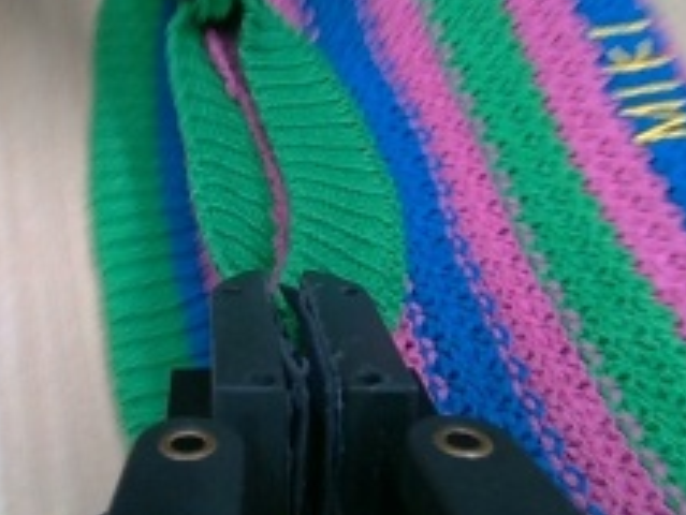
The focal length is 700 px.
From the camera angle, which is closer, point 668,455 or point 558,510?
point 558,510

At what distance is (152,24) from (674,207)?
0.132 metres

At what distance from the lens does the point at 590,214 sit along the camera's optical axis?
17.3 cm

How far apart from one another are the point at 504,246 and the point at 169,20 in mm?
95

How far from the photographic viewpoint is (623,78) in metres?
0.194

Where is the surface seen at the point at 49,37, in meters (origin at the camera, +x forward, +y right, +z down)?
(0.175, -0.076, -0.058)

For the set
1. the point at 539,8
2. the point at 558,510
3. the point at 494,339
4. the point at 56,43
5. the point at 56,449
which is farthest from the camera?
the point at 539,8

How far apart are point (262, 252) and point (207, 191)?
1.9 centimetres

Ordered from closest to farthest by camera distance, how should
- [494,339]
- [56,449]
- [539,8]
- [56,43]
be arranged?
[56,449] → [494,339] → [56,43] → [539,8]

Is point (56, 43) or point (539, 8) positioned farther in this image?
point (539, 8)

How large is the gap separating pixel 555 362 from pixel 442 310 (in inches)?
0.94

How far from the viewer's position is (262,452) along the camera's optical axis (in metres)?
0.078

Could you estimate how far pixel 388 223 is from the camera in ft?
0.524

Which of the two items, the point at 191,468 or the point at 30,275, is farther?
the point at 30,275

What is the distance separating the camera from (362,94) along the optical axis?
179 millimetres

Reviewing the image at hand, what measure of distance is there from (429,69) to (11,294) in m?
0.117

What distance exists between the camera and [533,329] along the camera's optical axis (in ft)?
0.502

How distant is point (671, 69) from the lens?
200mm

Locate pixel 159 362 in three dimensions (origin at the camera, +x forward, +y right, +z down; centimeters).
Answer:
(12.9, -3.5, 2.0)

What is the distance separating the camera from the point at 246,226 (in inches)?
6.00

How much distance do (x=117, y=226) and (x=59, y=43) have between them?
5.9 centimetres

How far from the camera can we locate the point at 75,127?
0.538ft

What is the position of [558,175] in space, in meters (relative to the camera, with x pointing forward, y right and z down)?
(0.177, 0.050, -0.019)
